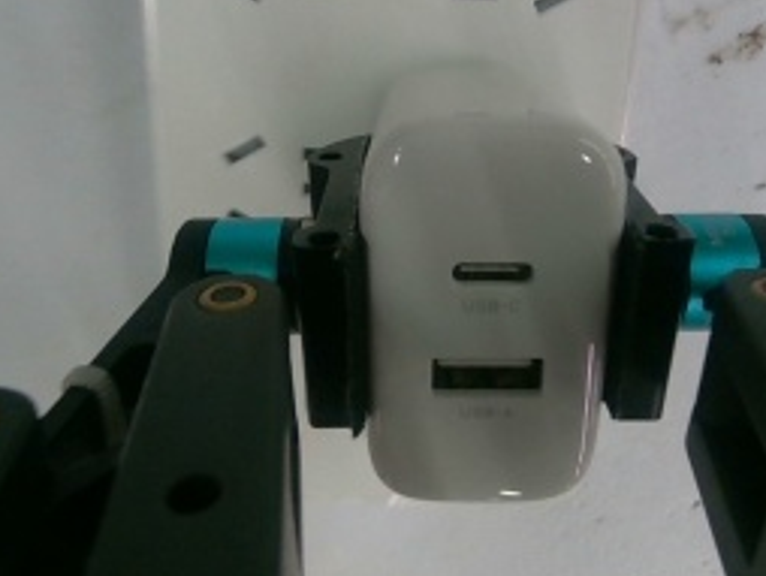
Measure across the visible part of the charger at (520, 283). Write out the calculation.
True size ≈ 3.1 cm
Endpoints: (369, 283), (610, 283)
Size in the image = 610 - 369 = 241 px
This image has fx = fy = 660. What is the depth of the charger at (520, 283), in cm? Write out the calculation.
Distance = focal length × true size / size in the image = 660 × 3.1 / 241 = 8.5 cm
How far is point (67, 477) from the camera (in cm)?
5.8
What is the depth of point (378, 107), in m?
0.117
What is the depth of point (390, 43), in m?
0.114
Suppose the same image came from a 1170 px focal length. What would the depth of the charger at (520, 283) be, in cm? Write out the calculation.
Distance = focal length × true size / size in the image = 1170 × 3.1 / 241 = 15.0 cm
